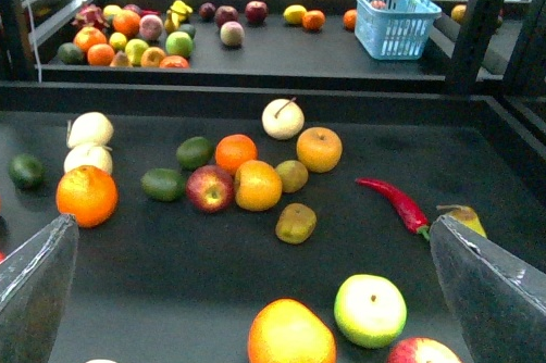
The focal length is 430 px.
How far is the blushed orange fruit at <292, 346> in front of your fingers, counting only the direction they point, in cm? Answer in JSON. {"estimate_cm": 21}
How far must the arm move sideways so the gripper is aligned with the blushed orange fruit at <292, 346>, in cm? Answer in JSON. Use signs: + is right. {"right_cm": 7}
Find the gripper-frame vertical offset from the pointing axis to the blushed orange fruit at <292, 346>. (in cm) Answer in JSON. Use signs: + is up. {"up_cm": -35}
